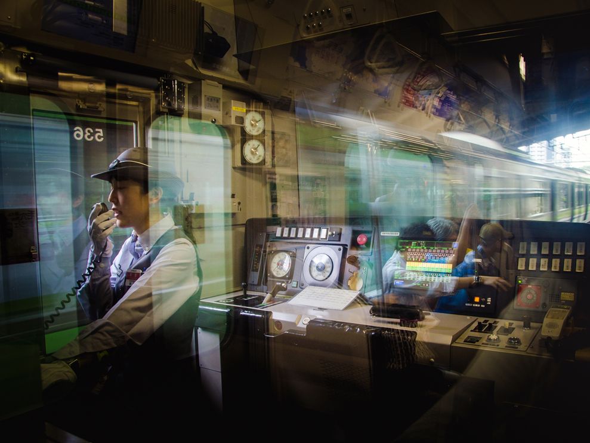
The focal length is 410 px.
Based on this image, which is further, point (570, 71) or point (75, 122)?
point (570, 71)

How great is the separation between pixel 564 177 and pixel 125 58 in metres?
4.13

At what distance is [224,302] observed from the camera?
3299 mm

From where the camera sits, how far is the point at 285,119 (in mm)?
4051

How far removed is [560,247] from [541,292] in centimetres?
30

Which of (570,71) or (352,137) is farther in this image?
(352,137)

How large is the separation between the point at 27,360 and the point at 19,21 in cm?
158

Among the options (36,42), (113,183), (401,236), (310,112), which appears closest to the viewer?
(36,42)

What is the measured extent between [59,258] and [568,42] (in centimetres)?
358

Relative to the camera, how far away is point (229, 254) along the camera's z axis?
3.77 m

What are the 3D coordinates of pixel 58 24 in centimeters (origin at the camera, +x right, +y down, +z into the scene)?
(-119, -100, 209)

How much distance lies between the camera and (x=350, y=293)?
3.17m

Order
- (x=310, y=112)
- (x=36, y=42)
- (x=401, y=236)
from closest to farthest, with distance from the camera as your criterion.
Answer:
(x=36, y=42) < (x=401, y=236) < (x=310, y=112)

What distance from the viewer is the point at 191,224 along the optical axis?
3.32m

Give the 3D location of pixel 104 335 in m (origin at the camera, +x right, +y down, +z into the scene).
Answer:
(-1.14, 0.68, 2.47)

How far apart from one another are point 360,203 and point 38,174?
2811 mm

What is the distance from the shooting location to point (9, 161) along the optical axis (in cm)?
184

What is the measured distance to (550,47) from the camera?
9.99 ft

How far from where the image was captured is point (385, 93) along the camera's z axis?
3699 mm

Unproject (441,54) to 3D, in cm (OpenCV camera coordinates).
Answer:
(123, -141, 348)

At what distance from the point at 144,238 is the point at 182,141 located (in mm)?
843

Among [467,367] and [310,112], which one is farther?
[310,112]

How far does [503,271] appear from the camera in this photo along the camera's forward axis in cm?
268
